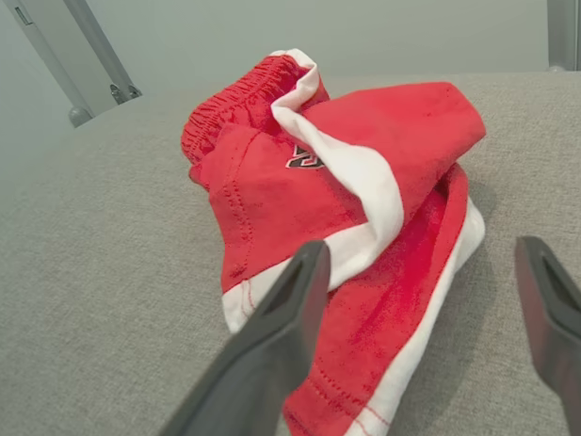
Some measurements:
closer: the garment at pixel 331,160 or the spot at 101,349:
The garment at pixel 331,160
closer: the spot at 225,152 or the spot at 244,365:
The spot at 244,365
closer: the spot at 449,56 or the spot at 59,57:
The spot at 449,56
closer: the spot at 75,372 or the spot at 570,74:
The spot at 75,372
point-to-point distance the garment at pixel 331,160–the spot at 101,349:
16 centimetres
